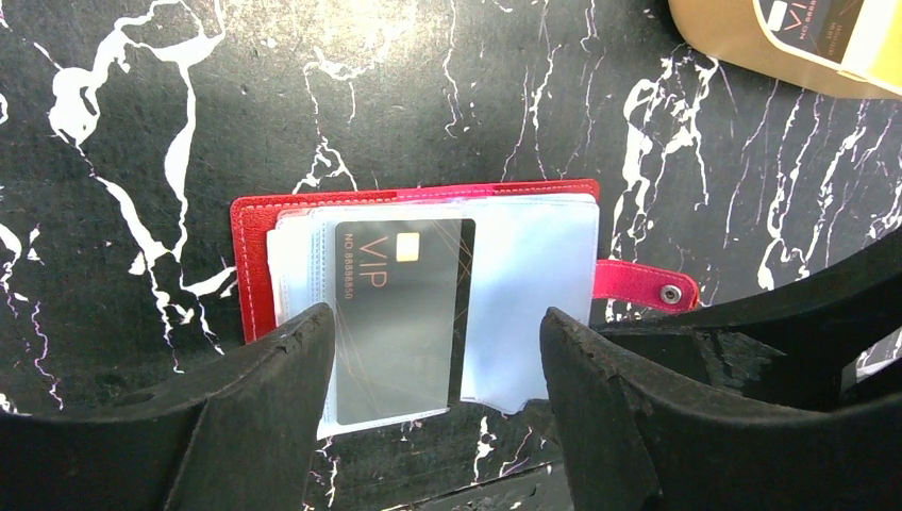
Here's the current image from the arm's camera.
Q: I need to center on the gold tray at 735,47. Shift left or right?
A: right
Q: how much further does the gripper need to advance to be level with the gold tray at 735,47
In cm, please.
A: 11.3
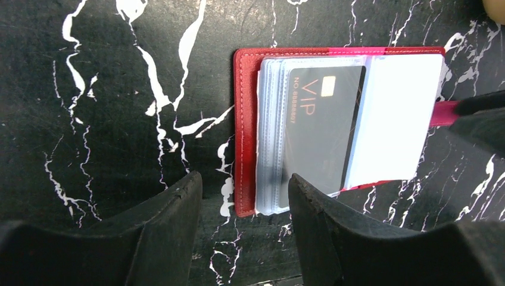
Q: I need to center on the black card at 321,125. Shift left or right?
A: right
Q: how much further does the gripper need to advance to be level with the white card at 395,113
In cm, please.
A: 4.5
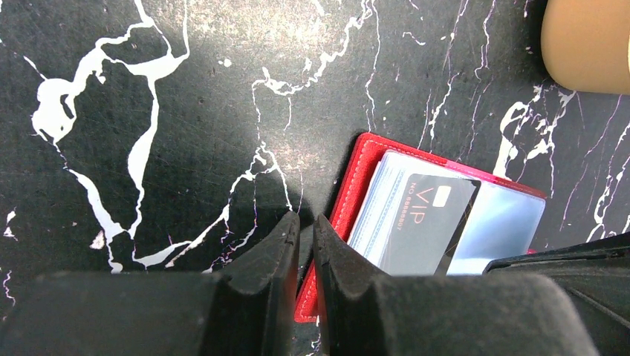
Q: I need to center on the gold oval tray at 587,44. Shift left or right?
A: right
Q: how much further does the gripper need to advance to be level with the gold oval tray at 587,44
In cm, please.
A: 6.0
